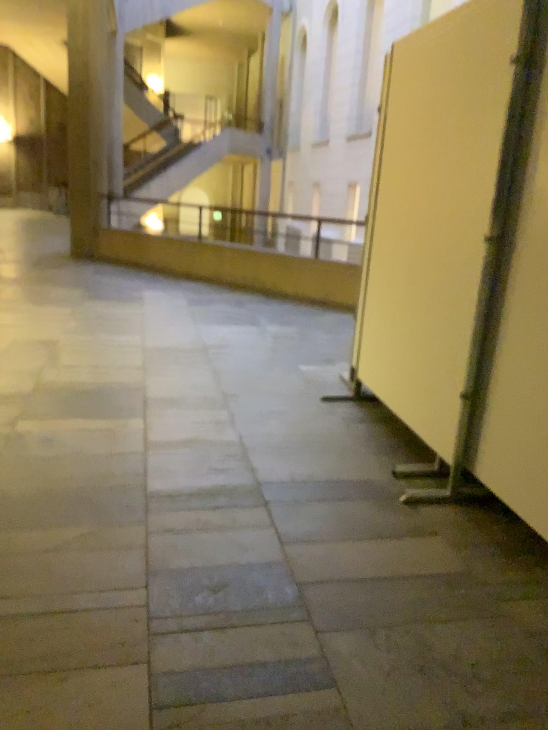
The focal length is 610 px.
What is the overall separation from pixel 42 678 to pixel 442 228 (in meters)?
2.14

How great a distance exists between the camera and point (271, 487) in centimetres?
250

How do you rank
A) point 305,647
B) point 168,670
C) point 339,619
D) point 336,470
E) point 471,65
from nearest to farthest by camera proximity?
point 168,670 → point 305,647 → point 339,619 → point 471,65 → point 336,470

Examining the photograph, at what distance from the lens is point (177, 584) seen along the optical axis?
1840mm

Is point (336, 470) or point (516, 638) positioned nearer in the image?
point (516, 638)

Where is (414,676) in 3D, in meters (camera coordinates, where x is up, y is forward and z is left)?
(-0.81, 1.55, -0.36)

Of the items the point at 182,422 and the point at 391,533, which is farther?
the point at 182,422

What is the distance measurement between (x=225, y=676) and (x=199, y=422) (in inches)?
66.5

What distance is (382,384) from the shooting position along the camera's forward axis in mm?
3277

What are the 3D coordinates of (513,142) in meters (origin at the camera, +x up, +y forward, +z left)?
(0.76, 2.17, -0.85)

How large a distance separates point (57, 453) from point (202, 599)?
3.83 feet

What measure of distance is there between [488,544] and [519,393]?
55cm

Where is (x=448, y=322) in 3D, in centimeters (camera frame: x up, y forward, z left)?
(14, 252, -72)

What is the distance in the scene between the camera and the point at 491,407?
2.31m

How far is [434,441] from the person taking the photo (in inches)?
104

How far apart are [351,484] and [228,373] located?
1571 millimetres

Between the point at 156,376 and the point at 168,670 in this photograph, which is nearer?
the point at 168,670

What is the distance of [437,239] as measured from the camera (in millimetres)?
2639

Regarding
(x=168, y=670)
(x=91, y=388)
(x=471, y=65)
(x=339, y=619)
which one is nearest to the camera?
(x=168, y=670)

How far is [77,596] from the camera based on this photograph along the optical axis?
1753 millimetres

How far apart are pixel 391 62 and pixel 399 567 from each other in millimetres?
2505

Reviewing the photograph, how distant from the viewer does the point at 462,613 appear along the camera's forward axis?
1803 millimetres

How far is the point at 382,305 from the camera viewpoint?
326 centimetres
